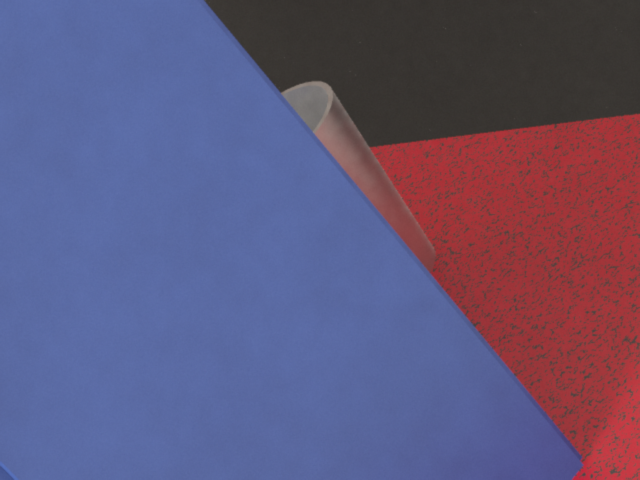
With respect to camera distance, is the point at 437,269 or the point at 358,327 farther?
the point at 437,269

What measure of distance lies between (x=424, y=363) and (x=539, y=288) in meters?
0.191

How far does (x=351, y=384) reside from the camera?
0.968m

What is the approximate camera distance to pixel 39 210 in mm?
887

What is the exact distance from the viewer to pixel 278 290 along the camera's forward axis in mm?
945

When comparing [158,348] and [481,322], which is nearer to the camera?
[158,348]

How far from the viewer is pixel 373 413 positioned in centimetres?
97.5

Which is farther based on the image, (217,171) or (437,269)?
(437,269)

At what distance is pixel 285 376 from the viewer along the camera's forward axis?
37.43 inches

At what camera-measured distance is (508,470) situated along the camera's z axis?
1014mm

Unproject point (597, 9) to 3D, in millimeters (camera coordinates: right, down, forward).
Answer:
(196, -163, 1659)

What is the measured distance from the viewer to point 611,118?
124.0cm

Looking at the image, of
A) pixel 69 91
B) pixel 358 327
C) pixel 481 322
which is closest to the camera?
pixel 69 91

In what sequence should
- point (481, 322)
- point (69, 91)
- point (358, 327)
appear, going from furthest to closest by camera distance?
point (481, 322)
point (358, 327)
point (69, 91)

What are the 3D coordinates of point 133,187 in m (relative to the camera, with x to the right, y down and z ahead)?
(-0.072, -0.020, 0.906)

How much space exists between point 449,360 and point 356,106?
3.095ft

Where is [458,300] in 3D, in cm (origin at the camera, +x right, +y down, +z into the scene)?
(7.1, 3.1, 120.2)

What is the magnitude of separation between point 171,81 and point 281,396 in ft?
0.452

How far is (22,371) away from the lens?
2.920ft

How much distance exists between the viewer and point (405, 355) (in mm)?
980

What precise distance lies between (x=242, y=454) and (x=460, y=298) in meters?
0.283

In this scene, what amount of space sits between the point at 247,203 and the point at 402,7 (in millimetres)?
868

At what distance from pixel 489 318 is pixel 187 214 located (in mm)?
290
